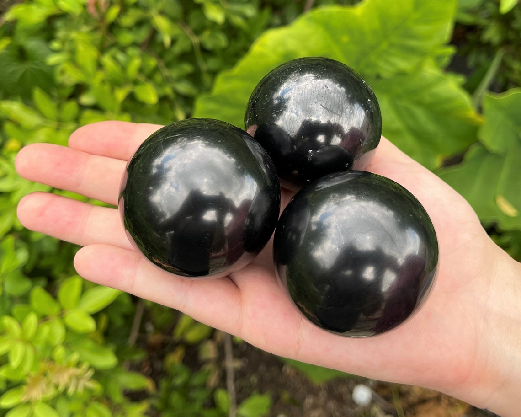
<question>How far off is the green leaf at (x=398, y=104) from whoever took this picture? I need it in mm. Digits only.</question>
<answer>331</answer>
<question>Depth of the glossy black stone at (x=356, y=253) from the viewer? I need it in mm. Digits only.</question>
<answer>229</answer>
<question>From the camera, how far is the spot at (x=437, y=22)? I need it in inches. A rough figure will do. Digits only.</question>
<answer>12</answer>
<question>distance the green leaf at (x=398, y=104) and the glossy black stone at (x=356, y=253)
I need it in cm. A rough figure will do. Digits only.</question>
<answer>13</answer>
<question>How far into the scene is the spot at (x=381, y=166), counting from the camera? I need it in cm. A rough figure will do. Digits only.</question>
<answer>31</answer>
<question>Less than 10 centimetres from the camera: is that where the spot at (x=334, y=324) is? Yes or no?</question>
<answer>no</answer>
